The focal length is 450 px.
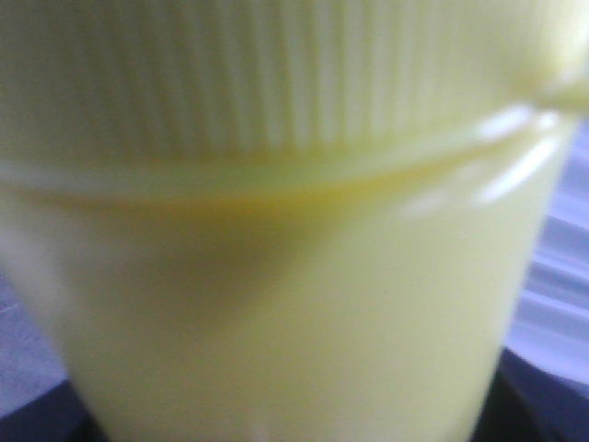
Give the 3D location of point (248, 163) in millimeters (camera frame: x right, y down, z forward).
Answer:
(-11, -11, 109)

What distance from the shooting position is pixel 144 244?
0.107 metres

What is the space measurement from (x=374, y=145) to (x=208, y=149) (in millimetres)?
46

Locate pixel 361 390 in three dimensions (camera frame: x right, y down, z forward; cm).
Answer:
(1.2, 3.1, 7.8)

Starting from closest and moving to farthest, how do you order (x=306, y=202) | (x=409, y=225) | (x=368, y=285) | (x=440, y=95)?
(x=368, y=285)
(x=306, y=202)
(x=409, y=225)
(x=440, y=95)

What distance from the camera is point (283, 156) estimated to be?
0.357 ft

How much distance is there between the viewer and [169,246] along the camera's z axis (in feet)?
0.333

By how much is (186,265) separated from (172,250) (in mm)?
10

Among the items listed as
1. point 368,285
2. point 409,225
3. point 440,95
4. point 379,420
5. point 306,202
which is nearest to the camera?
point 379,420

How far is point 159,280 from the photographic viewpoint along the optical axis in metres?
0.086

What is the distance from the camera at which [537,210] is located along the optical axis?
0.300 meters

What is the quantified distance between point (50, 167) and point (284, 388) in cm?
8.6

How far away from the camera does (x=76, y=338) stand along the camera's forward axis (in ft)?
0.241

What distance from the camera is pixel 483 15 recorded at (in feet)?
0.663

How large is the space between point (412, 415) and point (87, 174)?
96mm

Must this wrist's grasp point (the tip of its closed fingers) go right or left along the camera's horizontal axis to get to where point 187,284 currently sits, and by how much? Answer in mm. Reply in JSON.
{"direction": "left", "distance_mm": 23}

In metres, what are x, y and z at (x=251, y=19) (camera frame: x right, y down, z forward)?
(-0.008, -0.038, 0.091)

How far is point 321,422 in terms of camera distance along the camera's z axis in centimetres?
7.6

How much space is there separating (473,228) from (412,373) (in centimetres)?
19.8

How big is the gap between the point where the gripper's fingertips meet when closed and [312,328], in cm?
3.9

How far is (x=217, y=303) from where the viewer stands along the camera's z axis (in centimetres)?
8.1

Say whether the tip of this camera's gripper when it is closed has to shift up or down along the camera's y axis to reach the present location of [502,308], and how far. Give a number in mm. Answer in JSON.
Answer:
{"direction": "down", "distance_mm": 27}

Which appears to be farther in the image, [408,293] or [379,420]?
[408,293]

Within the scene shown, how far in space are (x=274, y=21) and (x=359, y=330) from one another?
0.214 ft

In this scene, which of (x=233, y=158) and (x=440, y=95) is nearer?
(x=233, y=158)

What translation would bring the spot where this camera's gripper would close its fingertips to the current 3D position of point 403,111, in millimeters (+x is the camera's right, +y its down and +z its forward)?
(29, -60, 15)
